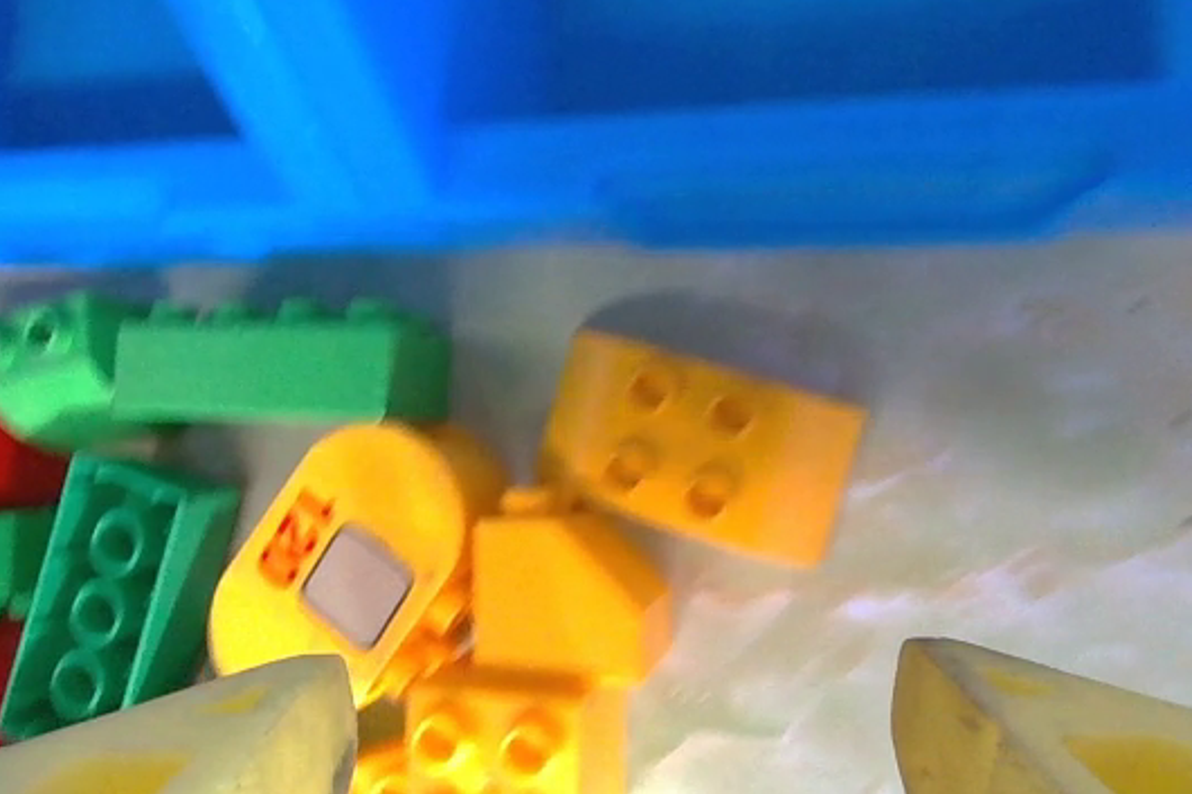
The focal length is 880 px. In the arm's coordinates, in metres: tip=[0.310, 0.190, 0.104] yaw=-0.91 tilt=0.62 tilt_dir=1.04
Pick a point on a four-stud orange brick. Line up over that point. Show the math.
Four-stud orange brick: pixel (702, 446)
Where the gripper would land: (735, 576)
Error right in the image ≈ -0.002 m
Error up in the image ≈ 0.027 m
Image right, in the arm's axes = (cos(yaw), sin(yaw)) = (cos(-0.91), sin(-0.91)) = (0.614, -0.790)
Image up, in the arm's axes = (-sin(yaw), cos(yaw)) = (0.790, 0.614)
Move = error right × image right + error up × image up = -0.002 × (0.614, -0.790) + 0.027 × (0.790, 0.614) = (0.020, 0.018) m
Target = tip + move = (0.310, 0.190) + (0.020, 0.018) = (0.330, 0.208) m
Length of the move = √(0.020² + 0.018²) = 0.027 m
Already lined up (within 0.02 m)? 0.027 ≥ 0.02, so no
